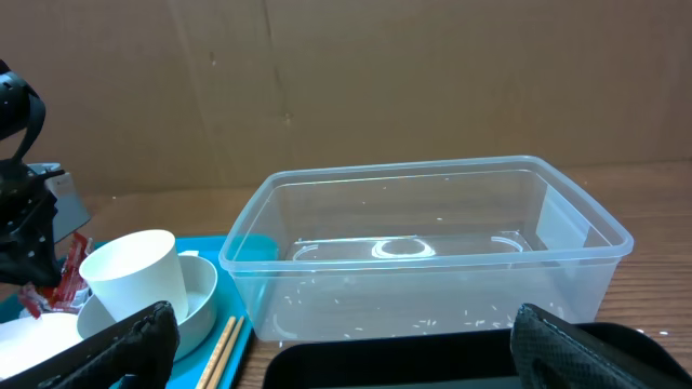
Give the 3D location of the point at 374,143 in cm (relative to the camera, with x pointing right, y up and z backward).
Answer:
(5.5, 8.6, -60.5)

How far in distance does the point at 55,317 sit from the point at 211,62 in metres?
0.407

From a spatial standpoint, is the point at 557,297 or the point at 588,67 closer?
the point at 557,297

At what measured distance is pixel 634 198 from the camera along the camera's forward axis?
0.481 m

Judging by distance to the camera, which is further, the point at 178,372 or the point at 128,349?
the point at 178,372

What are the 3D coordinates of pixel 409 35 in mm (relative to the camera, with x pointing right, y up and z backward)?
(99, 235, -520)

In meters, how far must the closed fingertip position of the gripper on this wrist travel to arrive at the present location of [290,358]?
0.189

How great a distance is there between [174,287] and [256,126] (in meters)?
0.354

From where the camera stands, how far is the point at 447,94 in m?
0.555

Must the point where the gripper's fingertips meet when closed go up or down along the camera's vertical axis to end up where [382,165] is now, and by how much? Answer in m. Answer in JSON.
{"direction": "up", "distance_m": 0.067}

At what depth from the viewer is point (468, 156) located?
0.600m

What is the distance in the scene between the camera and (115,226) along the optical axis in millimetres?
575

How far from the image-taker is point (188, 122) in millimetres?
618

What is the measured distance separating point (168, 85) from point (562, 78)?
63.2 centimetres

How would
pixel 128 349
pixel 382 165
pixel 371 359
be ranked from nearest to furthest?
pixel 128 349 → pixel 371 359 → pixel 382 165

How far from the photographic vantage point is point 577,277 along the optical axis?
0.866 feet

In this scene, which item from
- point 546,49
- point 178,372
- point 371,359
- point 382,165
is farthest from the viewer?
point 546,49

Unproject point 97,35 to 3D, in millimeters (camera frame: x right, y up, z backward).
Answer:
(-396, 256, -561)

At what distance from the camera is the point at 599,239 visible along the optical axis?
279 millimetres

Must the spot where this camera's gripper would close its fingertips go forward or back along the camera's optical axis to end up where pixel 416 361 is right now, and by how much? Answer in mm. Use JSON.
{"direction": "forward", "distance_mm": 164}

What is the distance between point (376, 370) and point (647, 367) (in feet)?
0.753

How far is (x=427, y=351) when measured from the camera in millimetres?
255

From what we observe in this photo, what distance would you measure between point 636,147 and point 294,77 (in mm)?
568

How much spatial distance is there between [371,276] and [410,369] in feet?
0.245

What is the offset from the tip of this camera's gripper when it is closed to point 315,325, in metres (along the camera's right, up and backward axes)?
(-0.024, -0.083, -0.215)

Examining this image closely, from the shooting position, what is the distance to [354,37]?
52.8 centimetres
